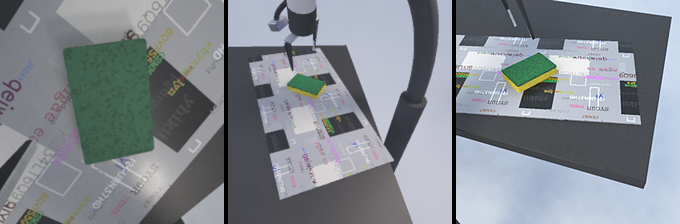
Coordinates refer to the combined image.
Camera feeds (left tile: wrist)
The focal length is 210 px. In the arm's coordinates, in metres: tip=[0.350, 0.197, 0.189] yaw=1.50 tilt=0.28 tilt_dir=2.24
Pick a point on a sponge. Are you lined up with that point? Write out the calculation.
Sponge: pixel (111, 98)
Where the gripper would land: (107, 103)
Error right in the image ≈ 0.004 m
Error up in the image ≈ 0.004 m
Image right, in the arm's axes = (cos(yaw), sin(yaw)) = (cos(1.50), sin(1.50)) = (0.071, 0.997)
Image up, in the arm's axes = (-sin(yaw), cos(yaw)) = (-0.997, 0.071)
Move = error right × image right + error up × image up = 0.004 × (0.071, 0.997) + 0.004 × (-0.997, 0.071) = (-0.004, 0.004) m
Goal = tip + move = (0.350, 0.197) + (-0.004, 0.004) = (0.346, 0.201) m
Distance to move = √((-0.004)² + 0.004²) = 0.006 m
Lined up (within 0.02 m)? 0.006 < 0.02, so yes
